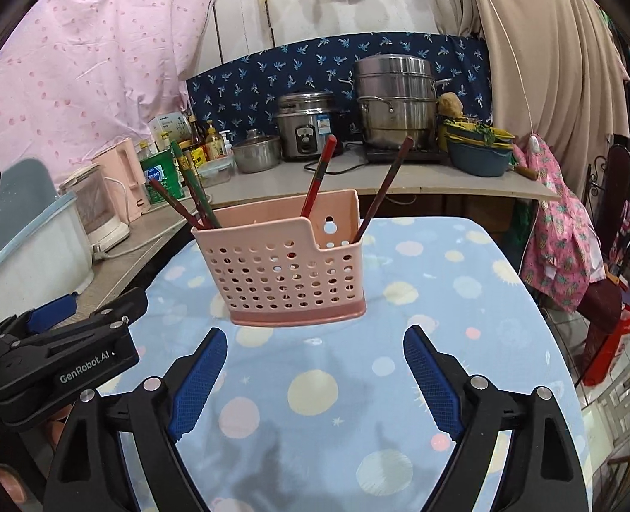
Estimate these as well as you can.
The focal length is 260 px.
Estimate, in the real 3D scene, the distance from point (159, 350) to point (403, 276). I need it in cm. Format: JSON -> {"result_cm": 37.8}
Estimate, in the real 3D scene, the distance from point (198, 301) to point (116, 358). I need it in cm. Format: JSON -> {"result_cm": 32.5}
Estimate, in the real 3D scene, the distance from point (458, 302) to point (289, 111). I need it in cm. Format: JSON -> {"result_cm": 81.9}
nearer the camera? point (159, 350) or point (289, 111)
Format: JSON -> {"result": "point (159, 350)"}
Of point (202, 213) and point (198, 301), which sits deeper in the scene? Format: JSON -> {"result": "point (198, 301)"}
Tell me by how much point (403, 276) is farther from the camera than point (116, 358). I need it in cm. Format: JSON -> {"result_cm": 28.5}
